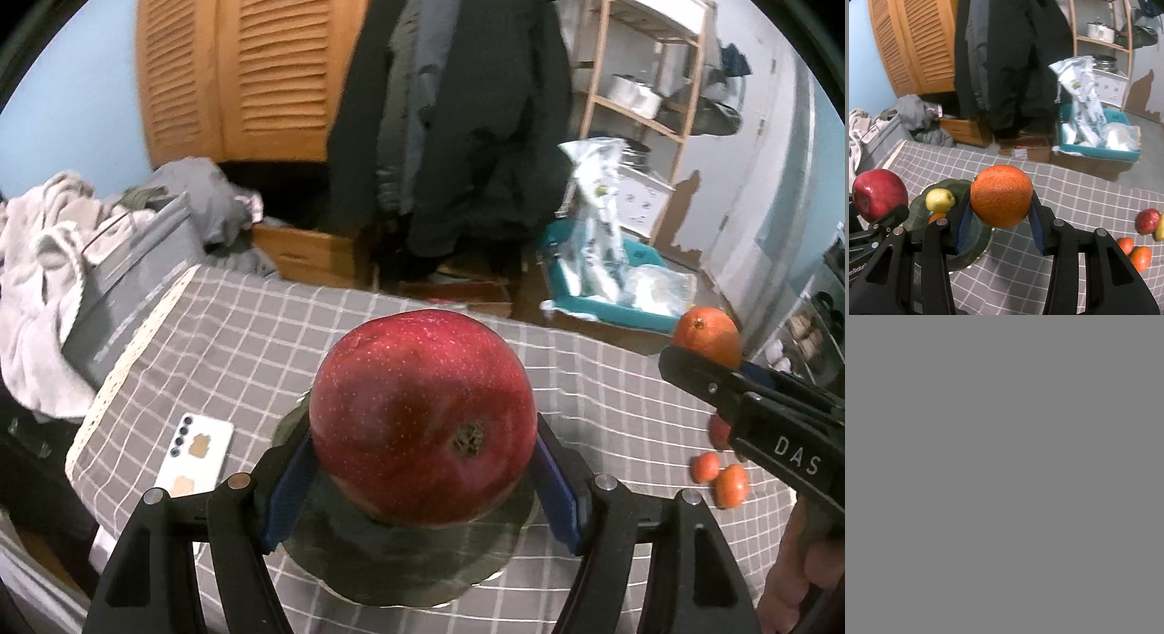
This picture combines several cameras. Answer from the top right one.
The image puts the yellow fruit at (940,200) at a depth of 31.8 centimeters.
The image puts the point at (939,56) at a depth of 57.3 centimeters.
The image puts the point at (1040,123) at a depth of 92.3 centimeters.
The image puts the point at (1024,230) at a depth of 28.2 centimeters.
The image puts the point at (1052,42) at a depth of 42.0 centimeters.
